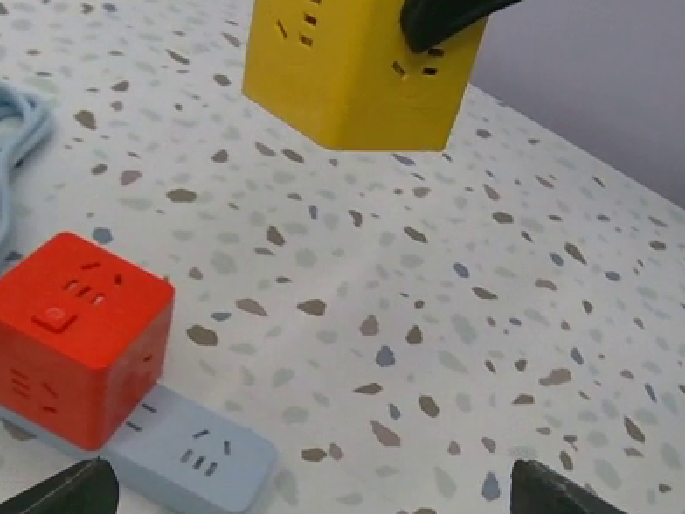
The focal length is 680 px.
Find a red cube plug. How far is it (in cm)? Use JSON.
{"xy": [76, 320], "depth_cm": 26.9}
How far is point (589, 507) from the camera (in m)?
0.110
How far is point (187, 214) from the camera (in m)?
0.464
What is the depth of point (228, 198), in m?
0.487
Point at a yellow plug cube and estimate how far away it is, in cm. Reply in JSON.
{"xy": [331, 67], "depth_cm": 21.2}
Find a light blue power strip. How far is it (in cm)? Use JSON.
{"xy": [175, 451], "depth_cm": 31.2}
